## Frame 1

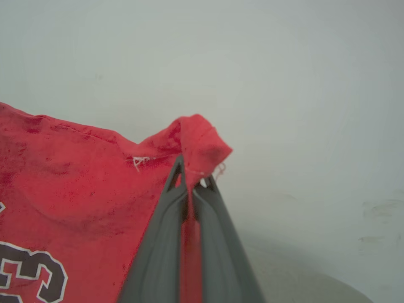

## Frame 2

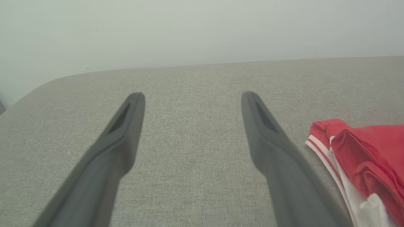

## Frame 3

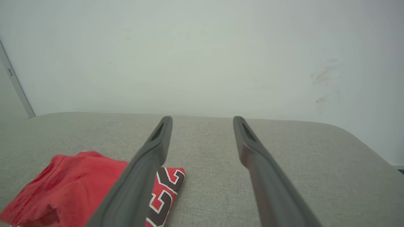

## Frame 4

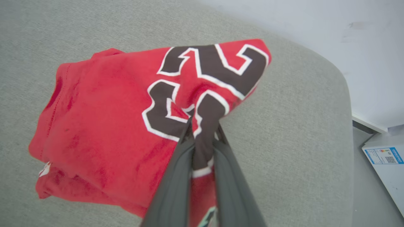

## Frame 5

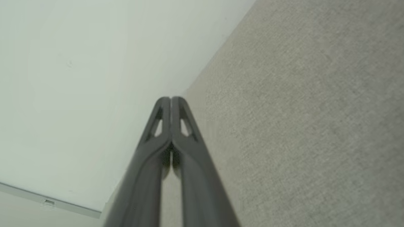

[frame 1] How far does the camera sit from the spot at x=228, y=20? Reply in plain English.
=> I'd say 396 mm.
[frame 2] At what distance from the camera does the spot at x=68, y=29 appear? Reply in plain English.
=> I'd estimate 637 mm.
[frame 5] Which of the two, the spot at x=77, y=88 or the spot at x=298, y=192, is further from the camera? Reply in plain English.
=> The spot at x=77, y=88 sits farther back.
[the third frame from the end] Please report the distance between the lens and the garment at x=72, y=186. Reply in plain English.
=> That's 205 mm.
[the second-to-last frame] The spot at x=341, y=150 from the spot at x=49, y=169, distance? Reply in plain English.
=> Straight line: 401 mm.
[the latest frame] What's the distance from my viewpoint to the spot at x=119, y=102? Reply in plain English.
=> It's about 721 mm away.
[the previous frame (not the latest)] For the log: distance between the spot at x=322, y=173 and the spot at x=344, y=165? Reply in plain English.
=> I get 52 mm.
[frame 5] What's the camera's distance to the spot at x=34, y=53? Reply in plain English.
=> The depth is 601 mm.
